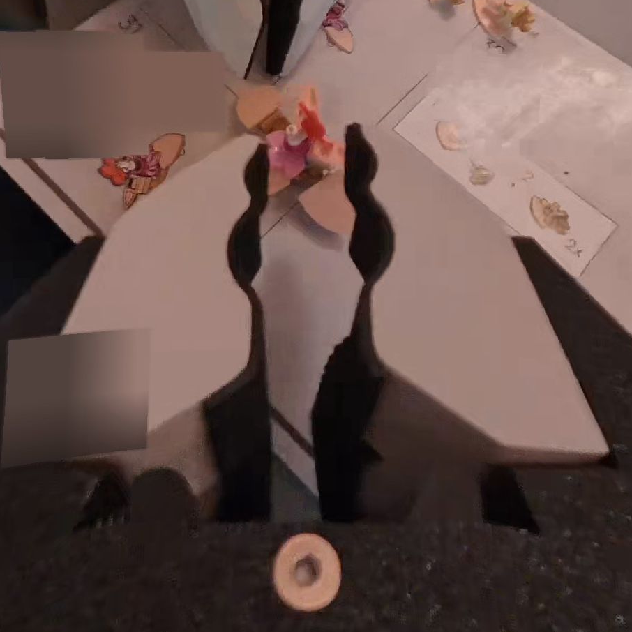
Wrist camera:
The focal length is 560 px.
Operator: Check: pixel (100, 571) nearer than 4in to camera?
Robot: Yes.
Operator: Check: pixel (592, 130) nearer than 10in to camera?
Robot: Yes.
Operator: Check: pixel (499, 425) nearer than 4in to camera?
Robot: Yes.
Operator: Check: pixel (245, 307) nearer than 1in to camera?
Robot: No.
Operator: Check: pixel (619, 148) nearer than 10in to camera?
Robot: Yes.
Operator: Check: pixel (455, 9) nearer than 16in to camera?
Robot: Yes.
